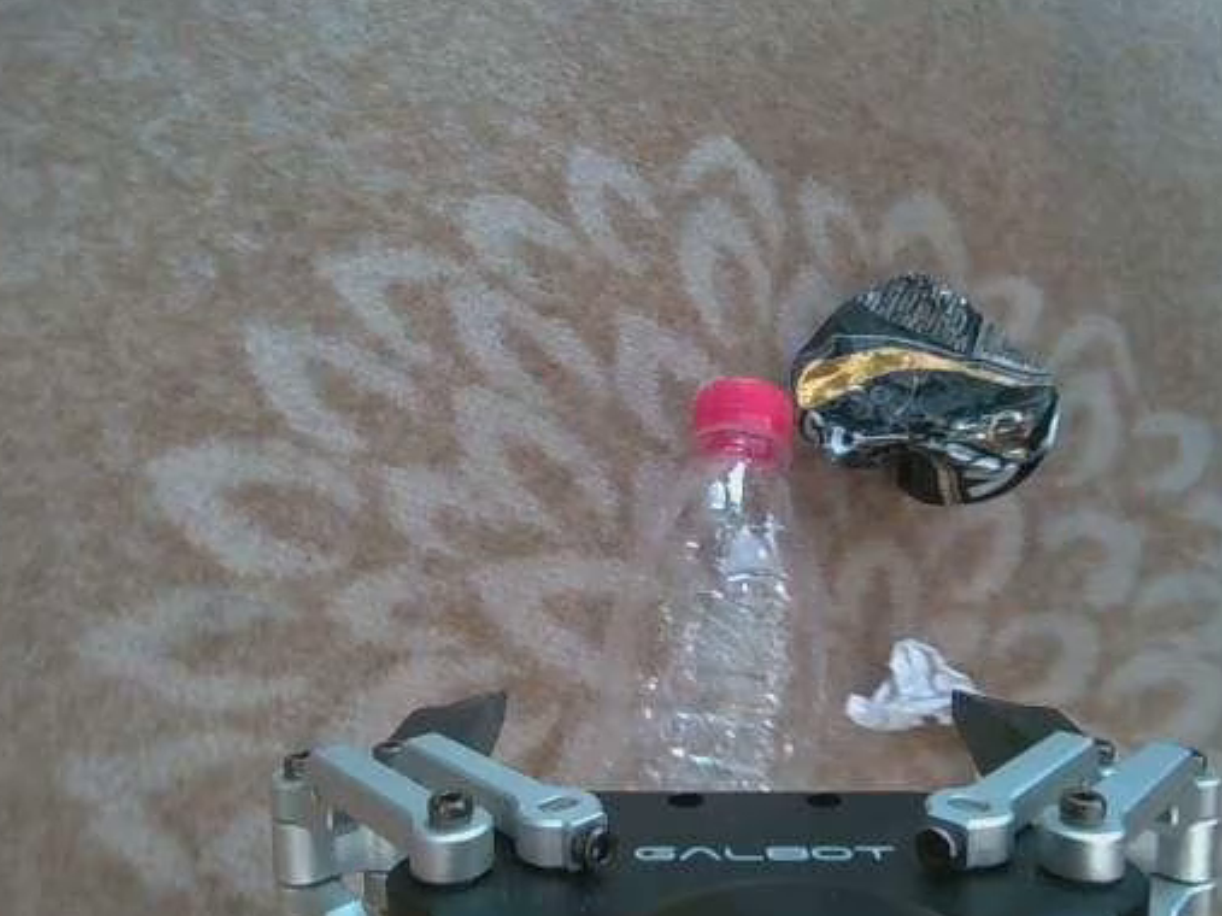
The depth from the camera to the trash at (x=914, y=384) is 34.0 centimetres.
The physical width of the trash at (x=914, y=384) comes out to 9.2 centimetres.
